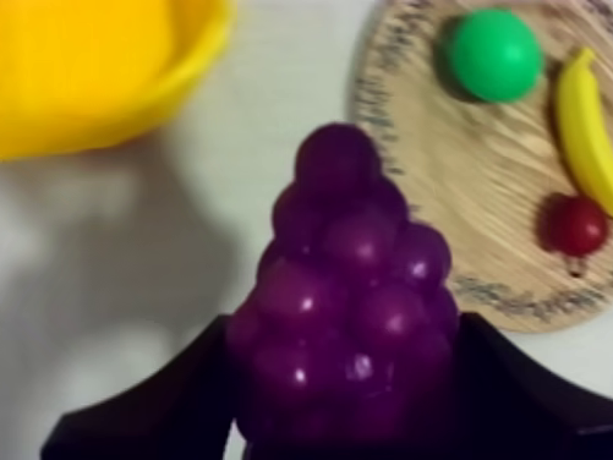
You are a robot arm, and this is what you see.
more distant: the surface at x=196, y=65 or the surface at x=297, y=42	surface at x=297, y=42
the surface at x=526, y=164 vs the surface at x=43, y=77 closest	surface at x=43, y=77
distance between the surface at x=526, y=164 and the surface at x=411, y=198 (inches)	4.3
